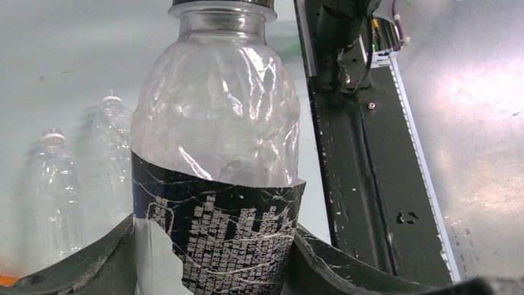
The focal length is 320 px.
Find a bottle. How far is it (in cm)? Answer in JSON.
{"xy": [59, 241], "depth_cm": 42.0}
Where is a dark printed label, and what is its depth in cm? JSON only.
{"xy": [228, 223], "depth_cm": 8.5}
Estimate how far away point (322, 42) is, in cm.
48.0
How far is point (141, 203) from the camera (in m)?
0.091
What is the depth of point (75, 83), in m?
0.524
